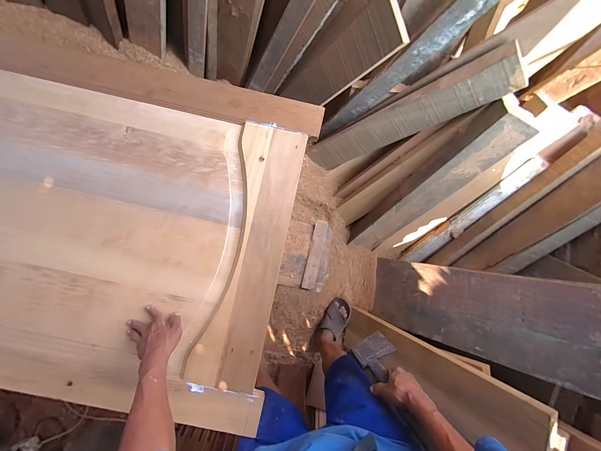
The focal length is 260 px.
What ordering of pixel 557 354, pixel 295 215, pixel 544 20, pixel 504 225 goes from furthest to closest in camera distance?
pixel 295 215 > pixel 504 225 > pixel 557 354 > pixel 544 20

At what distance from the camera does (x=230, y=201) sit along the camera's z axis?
2.334ft

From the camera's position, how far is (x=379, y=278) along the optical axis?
117.4 cm

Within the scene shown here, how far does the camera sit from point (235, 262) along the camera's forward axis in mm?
698

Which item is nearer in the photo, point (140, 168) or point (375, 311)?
point (140, 168)

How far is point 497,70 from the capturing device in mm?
598

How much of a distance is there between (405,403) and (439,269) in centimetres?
57.1

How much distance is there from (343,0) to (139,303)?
0.92m

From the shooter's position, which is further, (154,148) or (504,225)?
(504,225)

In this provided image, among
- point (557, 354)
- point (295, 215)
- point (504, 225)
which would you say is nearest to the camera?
point (557, 354)

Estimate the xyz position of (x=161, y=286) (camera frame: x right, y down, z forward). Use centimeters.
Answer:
(-36.6, 16.2, 67.8)

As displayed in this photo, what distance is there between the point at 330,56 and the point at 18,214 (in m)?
0.94

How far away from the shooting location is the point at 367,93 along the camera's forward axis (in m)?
0.78

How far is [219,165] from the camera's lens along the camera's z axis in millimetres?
719

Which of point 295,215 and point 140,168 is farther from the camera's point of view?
point 295,215

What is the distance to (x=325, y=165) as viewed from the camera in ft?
3.56

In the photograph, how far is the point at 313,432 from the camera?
21.77 inches

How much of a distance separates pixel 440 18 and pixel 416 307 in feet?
3.02

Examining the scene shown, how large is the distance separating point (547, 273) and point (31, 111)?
160.0cm

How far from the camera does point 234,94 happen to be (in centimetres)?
72.5

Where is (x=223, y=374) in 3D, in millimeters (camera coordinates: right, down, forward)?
(-197, 377, 654)

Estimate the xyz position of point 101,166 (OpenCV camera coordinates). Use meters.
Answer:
(-0.543, -0.161, 0.701)

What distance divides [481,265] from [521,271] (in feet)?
0.39
